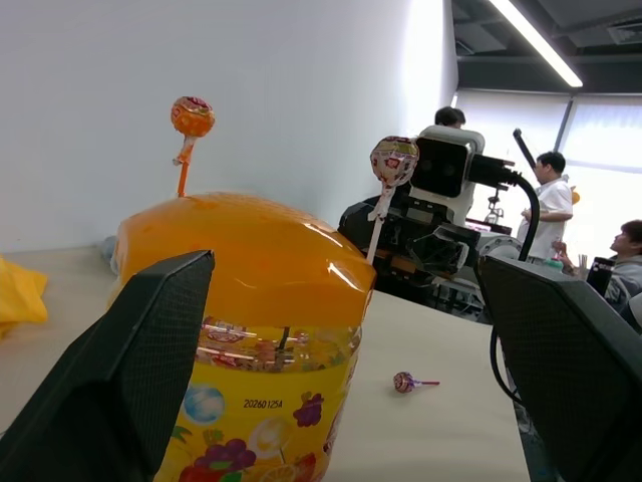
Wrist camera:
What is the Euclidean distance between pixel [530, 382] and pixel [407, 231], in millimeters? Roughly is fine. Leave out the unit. 214
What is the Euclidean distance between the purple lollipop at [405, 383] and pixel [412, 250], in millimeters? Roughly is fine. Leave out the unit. 256
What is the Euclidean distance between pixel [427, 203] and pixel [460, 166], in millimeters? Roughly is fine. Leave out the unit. 37
